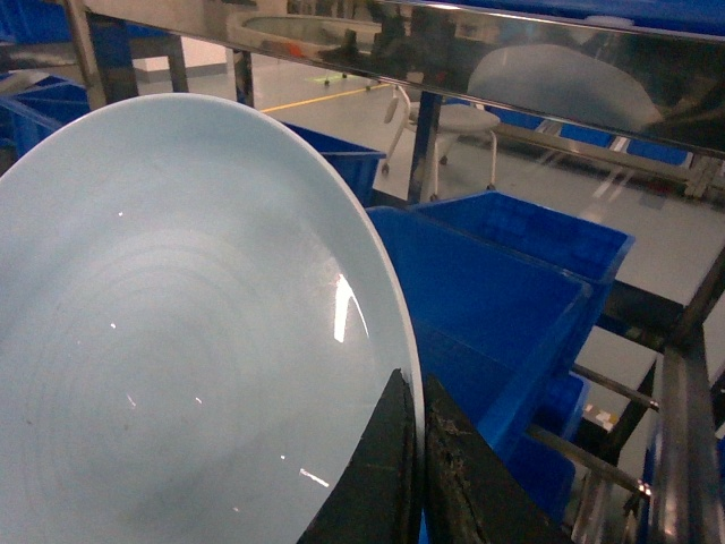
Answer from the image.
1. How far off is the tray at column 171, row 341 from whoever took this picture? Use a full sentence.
The estimated depth of the tray at column 171, row 341 from the camera is 133 mm.
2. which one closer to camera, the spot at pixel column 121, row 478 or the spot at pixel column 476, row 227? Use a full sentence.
When the spot at pixel column 121, row 478 and the spot at pixel column 476, row 227 are compared by distance to the camera, the closer is the spot at pixel column 121, row 478.
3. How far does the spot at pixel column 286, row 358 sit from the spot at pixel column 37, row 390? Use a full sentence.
Going straight from the spot at pixel column 37, row 390 to the spot at pixel column 286, row 358 covers 84 mm.
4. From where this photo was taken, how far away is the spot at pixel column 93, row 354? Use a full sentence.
Relative to the camera, the spot at pixel column 93, row 354 sits at a depth of 141 mm.
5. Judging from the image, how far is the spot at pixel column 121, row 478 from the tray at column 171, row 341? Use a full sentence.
The estimated distance from the tray at column 171, row 341 to the spot at pixel column 121, row 478 is 41 mm.
